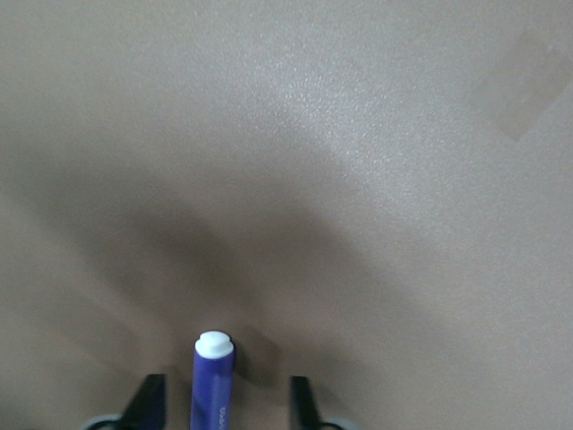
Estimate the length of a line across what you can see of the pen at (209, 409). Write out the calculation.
Physical size ≈ 1.5 cm
Endpoints: (191, 408), (229, 411)
Apparent size = √((229 - 191)² + (411 - 408)²) = 38 px
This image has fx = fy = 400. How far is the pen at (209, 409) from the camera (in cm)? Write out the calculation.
Depth = focal length × physical size / apparent size = 400 × 1.5 / 38 = 15.8 cm
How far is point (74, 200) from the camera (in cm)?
15.1
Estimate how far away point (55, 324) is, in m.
0.164
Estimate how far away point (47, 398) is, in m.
0.173
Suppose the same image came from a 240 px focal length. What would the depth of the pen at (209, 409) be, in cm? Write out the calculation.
Depth = focal length × physical size / apparent size = 240 × 1.5 / 38 = 9.5 cm
